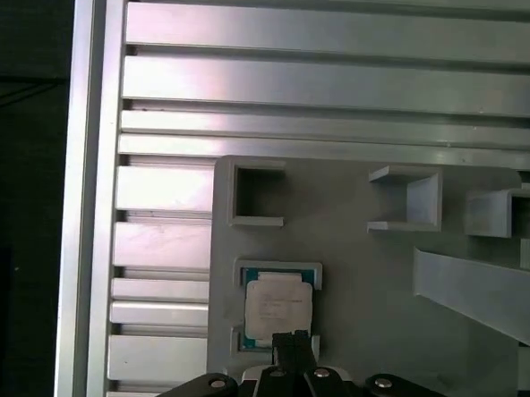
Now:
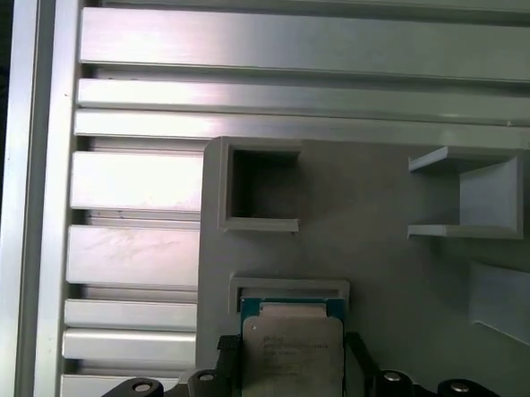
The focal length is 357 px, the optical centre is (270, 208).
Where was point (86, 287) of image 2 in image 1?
[127, 269]
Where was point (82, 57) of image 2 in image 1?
[124, 94]
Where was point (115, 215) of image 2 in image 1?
[148, 214]
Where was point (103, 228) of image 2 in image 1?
[140, 224]
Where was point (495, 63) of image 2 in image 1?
[436, 98]
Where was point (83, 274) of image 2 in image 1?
[126, 259]
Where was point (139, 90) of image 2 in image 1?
[166, 120]
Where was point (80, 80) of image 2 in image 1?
[122, 112]
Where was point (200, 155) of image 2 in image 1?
[212, 168]
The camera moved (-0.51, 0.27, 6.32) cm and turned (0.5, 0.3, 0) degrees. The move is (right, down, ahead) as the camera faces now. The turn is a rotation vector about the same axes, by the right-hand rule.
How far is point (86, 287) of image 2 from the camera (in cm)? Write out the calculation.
Same point in image 1: (127, 269)
Lens distortion: small
With the camera's turn undone = (127, 269) rotated by (-0.5, -0.3, 0) degrees = (125, 272)
Disparity in x = 125 - 86 = 39 px
Pixels from centre = 125 - 270 = -145 px
Depth = (focal length · move right - pixels from centre · move ahead) / disparity = (357 · (-0.51) - (-145) · 6.32) / 39 = (-182.07 - (-916.4)) / 39 = 734.33 / 39 = 18.8 cm
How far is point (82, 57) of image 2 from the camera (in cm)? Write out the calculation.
Same point in image 1: (124, 94)
Lens distortion: small
With the camera's turn undone = (124, 94) rotated by (-0.5, -0.3, 0) degrees = (122, 97)
Disparity in x = 122 - 82 = 40 px
Pixels from centre = 122 - 270 = -148 px
Depth = (focal length · move right - pixels from centre · move ahead) / disparity = (357 · (-0.51) - (-148) · 6.32) / 40 = (-182.07 - (-935.36)) / 40 = 753.29 / 40 = 18.8 cm
